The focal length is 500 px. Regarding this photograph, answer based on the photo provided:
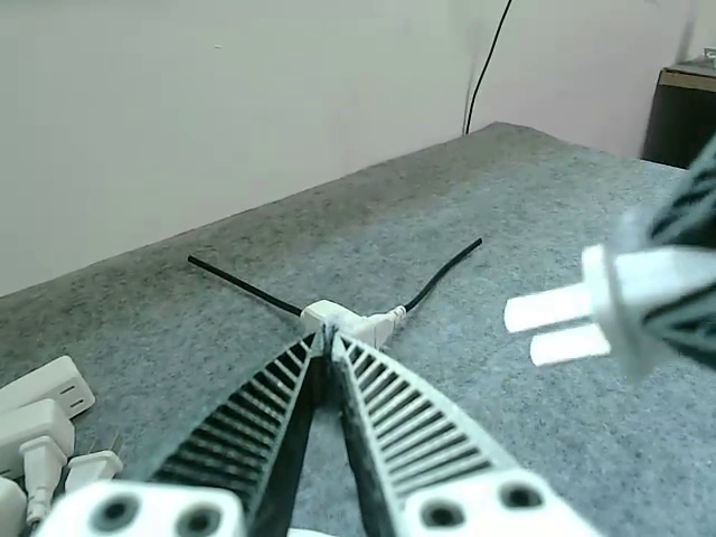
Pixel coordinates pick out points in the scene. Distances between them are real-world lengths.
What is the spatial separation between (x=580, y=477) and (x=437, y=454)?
0.184 meters

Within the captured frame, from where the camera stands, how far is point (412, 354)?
0.314 m

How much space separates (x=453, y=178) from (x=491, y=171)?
0.049 meters

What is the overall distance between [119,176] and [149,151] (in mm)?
32

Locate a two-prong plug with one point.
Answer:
[582, 314]

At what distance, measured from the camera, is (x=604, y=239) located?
1.413ft

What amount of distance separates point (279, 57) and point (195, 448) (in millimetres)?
444

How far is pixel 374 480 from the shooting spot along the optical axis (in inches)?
3.36

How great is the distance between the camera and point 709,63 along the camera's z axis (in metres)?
0.955

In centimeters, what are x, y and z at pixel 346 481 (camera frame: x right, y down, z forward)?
(-0.5, 10.1, 23.8)

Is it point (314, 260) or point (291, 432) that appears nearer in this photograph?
point (291, 432)

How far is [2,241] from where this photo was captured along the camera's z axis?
383 mm

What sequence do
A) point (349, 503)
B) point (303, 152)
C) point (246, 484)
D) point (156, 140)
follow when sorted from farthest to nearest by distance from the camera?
point (303, 152), point (156, 140), point (349, 503), point (246, 484)

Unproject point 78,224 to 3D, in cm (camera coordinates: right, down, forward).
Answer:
(-22.8, -3.5, 41.4)

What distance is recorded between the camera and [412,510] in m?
0.074

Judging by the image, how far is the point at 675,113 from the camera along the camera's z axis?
97.8 centimetres

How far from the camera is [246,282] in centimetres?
39.8

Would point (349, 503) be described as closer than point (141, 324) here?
Yes
